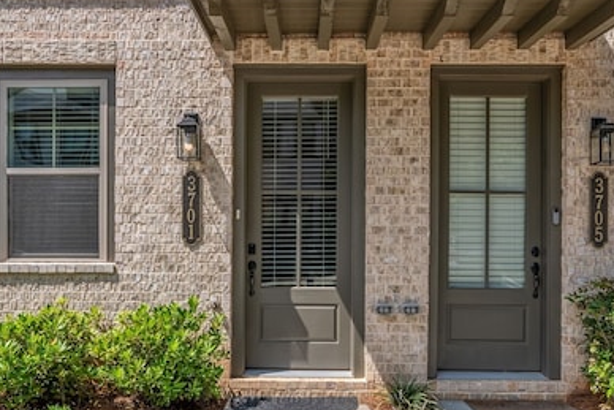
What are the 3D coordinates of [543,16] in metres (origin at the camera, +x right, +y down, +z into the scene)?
(1.69, -1.34, 4.19)

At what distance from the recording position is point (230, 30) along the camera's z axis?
4318 millimetres

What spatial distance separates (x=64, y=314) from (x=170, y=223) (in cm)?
105

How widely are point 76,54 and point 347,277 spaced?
2.85 meters

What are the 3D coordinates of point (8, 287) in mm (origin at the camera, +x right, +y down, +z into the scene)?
(-2421, 668, 4572)

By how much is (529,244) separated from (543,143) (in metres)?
0.84

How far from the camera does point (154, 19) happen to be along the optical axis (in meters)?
4.65

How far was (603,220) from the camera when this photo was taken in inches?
181

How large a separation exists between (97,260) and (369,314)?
2268 mm

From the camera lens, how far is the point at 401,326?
461 cm

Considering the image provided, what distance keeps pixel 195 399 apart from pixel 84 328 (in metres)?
0.94

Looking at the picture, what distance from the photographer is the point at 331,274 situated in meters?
4.79

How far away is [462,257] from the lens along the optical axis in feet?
15.9

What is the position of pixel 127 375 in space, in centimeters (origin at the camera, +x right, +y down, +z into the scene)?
(-120, 115, 378)

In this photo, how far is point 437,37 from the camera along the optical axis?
435 centimetres

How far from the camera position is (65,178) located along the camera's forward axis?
4.71 meters

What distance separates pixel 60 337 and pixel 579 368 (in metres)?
3.95

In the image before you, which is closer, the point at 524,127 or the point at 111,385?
the point at 111,385

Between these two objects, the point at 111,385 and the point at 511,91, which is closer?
the point at 111,385

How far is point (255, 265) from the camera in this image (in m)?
4.75
